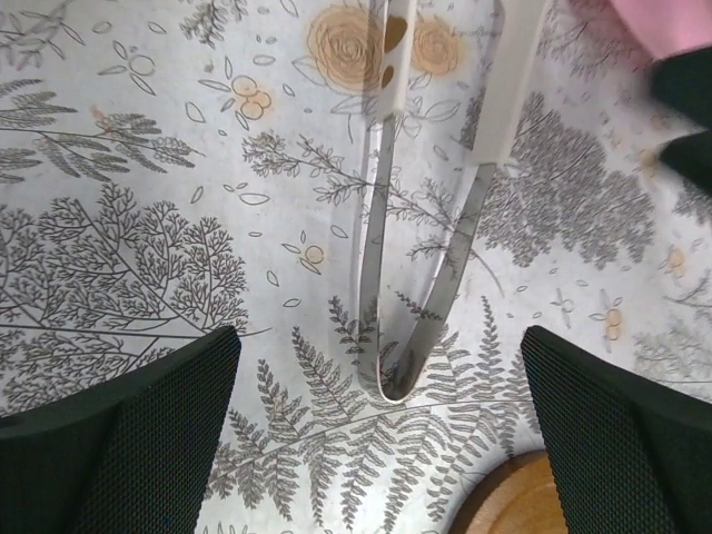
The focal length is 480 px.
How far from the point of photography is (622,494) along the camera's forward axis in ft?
0.279

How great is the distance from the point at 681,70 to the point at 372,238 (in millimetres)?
122

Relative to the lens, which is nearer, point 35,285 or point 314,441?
point 35,285

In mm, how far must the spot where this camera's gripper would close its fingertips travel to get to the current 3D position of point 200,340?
53

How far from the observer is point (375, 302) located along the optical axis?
0.663 ft

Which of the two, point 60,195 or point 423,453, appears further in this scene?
point 423,453

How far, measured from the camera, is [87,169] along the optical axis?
17.3cm

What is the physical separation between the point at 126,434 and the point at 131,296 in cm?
9.5

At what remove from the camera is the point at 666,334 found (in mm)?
254

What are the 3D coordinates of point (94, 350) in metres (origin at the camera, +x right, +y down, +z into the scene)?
(-0.089, 0.029, 0.168)

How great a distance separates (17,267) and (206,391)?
0.288 feet

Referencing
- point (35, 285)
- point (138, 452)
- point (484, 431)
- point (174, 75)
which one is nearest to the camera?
point (138, 452)

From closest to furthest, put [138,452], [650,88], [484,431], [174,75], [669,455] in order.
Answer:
[669,455] < [138,452] < [650,88] < [174,75] < [484,431]

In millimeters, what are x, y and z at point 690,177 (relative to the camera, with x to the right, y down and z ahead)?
(145, -39, 196)

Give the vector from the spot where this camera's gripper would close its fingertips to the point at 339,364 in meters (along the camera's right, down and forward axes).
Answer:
(-0.015, 0.019, 0.046)

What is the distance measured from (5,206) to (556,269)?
229 millimetres

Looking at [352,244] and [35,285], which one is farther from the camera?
[352,244]

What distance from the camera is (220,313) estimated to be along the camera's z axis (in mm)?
183

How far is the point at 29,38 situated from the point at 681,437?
0.218 m

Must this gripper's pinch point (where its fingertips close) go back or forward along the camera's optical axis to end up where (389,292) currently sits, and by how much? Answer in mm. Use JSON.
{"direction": "forward", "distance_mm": 56}

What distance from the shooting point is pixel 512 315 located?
8.77 inches

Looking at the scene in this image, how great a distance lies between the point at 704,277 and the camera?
26.9 cm

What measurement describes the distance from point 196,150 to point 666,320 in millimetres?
256

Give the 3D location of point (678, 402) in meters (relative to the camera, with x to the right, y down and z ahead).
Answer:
(0.059, 0.025, 0.083)

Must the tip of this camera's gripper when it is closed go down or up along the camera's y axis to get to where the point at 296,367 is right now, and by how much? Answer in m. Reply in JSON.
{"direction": "down", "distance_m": 0.019}

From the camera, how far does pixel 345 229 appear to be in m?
0.201

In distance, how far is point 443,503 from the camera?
20.3 cm
